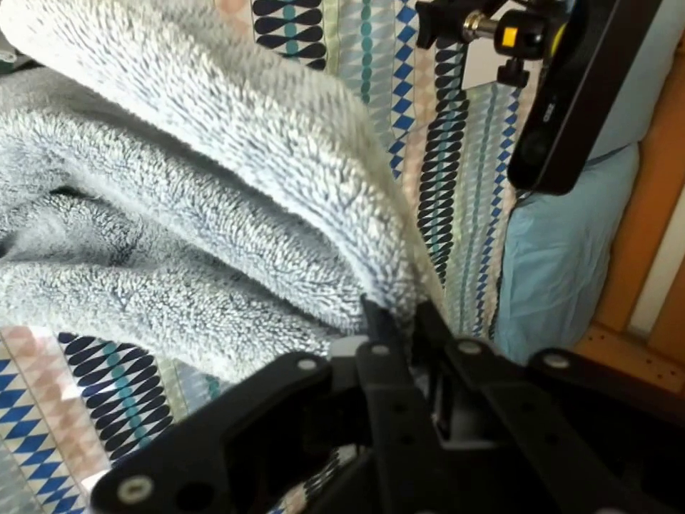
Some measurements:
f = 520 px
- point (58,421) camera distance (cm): 60
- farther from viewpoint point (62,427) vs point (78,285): point (62,427)
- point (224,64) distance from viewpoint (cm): 14
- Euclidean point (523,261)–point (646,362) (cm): 73
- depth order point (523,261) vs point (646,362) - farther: point (646,362)
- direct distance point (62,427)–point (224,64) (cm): 61
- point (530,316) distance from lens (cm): 142
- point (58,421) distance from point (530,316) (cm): 117
